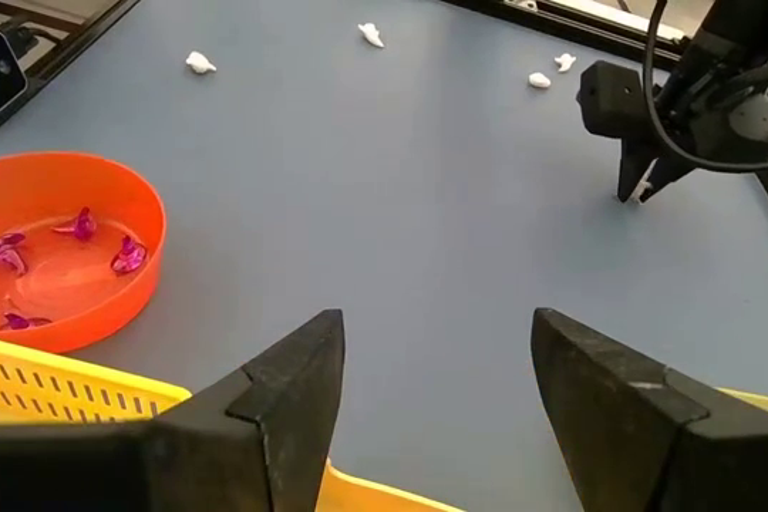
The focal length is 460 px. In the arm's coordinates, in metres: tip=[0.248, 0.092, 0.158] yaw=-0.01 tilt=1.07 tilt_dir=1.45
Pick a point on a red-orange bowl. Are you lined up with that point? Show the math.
Red-orange bowl: at (51, 248)
Going straight down, the gripper lands at: (363, 477)
Error right in the picture ≈ -0.192 m
Error up in the picture ≈ 0.122 m
Picture right, in the arm's axes = (cos(yaw), sin(yaw)) = (cos(-0.01), sin(-0.01)) = (1.000, -0.010)
Picture up, in the arm's axes = (-sin(yaw), cos(yaw)) = (0.010, 1.000)
Move = error right × picture right + error up × picture up = -0.192 × (1.000, -0.010) + 0.122 × (0.010, 1.000) = (-0.191, 0.124) m
New position = tip + move = (0.248, 0.092) + (-0.191, 0.124) = (0.057, 0.216) m
Distance to move = √((-0.191)² + 0.124²) = 0.228 m
Lined up (within 0.02 m)? 0.228 ≥ 0.02, so no
